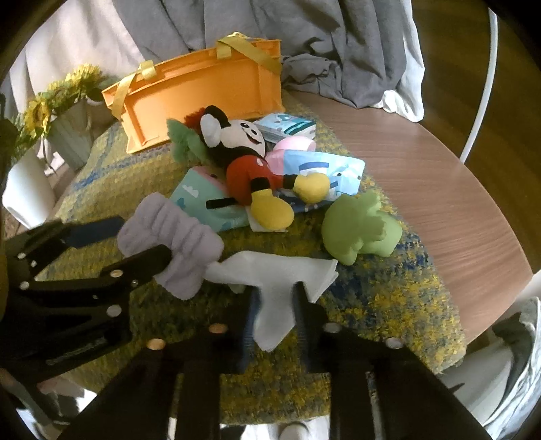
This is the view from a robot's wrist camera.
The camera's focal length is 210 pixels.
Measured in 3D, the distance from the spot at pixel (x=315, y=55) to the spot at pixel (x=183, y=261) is fifty-eight centimetres.
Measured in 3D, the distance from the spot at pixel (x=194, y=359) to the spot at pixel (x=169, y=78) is thirty-four centimetres.
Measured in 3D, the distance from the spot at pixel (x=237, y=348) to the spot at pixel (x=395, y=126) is forty-four centimetres.
